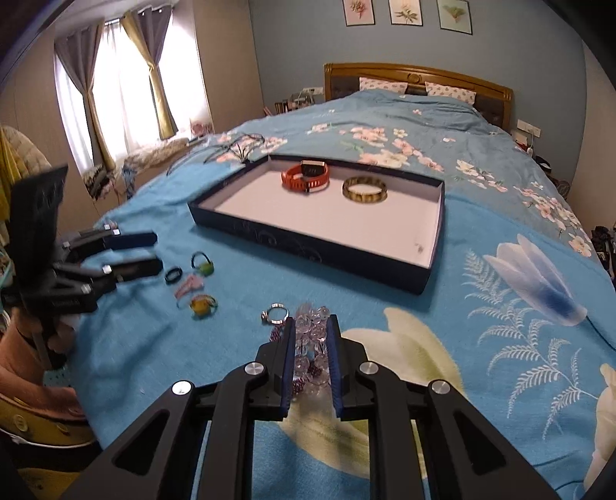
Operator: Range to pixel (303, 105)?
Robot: 2139 mm
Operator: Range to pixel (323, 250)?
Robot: 204 mm
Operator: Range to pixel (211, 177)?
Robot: 414 mm
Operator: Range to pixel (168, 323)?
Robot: 184 mm
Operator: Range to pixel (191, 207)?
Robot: 275 mm
